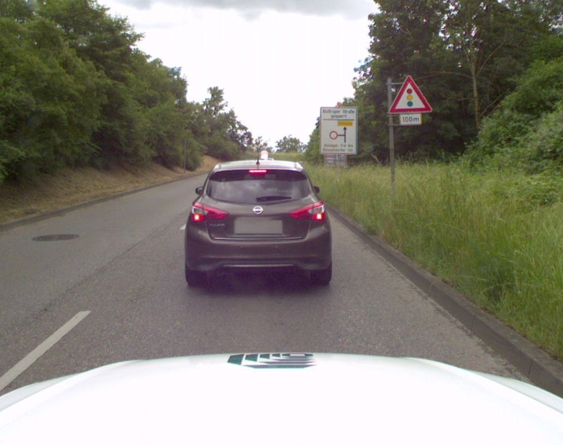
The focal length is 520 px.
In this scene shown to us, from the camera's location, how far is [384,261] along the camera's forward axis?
7.90 metres

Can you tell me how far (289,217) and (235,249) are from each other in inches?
29.0

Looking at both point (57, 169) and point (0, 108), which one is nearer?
point (0, 108)

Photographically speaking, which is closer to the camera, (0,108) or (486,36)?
(0,108)

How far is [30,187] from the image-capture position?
17.0 metres

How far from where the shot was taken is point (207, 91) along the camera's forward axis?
3012 inches

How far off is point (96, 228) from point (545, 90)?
18.9 m

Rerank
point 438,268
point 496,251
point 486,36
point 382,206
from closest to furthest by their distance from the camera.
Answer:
point 496,251
point 438,268
point 382,206
point 486,36

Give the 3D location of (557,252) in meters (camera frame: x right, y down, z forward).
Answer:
(2.30, 0.23, 4.53)

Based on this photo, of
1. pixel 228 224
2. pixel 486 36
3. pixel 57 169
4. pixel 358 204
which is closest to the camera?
pixel 228 224

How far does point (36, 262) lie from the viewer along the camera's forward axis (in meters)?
7.79

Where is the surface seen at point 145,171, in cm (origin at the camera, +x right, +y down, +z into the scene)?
(-812, -309, 3058)

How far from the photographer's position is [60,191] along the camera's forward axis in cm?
1849

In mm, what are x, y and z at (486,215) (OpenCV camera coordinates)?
(2051, -88, 5394)

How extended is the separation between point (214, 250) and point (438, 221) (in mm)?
3115

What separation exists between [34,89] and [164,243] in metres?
7.84

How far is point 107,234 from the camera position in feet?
34.4

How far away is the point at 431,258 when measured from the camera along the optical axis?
6.77 m

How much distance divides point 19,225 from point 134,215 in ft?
9.83

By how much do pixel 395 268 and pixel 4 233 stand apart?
7928 mm

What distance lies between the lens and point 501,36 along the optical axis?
29.3 meters

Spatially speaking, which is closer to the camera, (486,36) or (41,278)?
(41,278)

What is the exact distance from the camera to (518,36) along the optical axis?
29699mm
